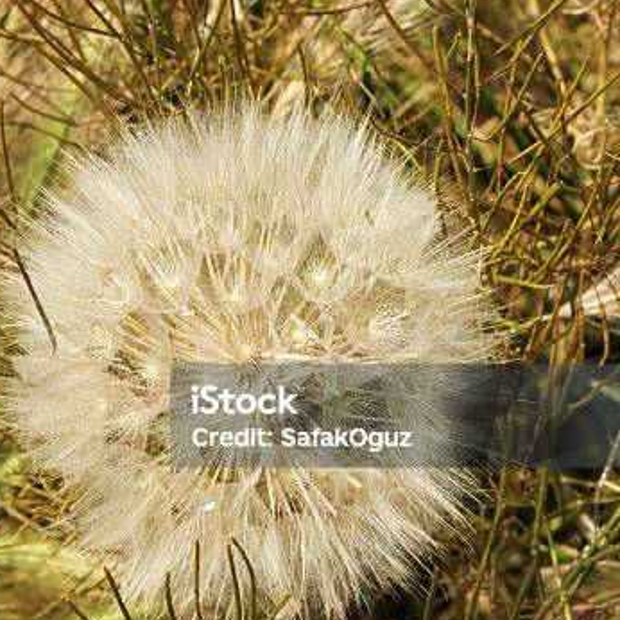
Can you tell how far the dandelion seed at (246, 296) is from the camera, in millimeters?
~300 mm
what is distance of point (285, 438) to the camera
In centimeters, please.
~30.1 cm
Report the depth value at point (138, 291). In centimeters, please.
~30.7 cm
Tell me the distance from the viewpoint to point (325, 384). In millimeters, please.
~297 mm
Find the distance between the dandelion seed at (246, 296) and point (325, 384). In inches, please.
~0.7 in
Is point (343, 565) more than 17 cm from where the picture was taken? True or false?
true
